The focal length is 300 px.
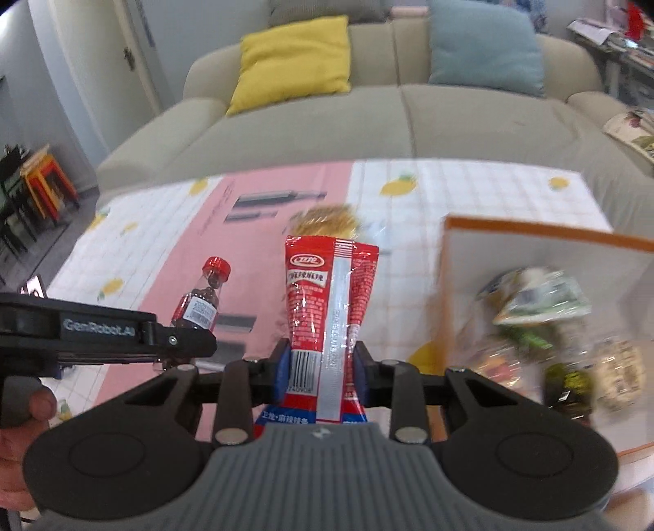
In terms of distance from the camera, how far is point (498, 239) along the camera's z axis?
0.840 ft

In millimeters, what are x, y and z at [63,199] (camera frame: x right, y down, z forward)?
(-2322, -686, 1961)

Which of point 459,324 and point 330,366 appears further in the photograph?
point 459,324

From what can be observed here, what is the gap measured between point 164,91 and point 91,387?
3075 mm

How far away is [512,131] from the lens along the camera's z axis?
578 millimetres

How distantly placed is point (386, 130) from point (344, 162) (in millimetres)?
183

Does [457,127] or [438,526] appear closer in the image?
[438,526]

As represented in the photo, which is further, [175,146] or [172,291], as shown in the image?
[175,146]

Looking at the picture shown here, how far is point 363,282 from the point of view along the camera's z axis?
0.520ft

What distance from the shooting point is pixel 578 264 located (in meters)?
0.243

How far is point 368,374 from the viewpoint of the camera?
0.098 meters

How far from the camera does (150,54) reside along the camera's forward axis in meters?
2.019

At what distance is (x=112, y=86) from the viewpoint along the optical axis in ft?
6.047

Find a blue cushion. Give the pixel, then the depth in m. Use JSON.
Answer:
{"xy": [487, 49], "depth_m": 0.740}

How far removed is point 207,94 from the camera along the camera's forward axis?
116.4 cm

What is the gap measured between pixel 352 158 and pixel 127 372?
56.5 cm

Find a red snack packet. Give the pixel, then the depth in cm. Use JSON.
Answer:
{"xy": [327, 311], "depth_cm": 14.7}

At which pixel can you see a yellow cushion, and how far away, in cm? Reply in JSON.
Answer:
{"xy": [292, 61], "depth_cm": 89.0}

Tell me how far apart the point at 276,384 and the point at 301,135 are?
0.730 m

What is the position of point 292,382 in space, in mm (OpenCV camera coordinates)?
(-13, 47, 128)

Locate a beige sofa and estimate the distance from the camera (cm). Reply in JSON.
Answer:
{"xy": [368, 119], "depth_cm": 72.2}
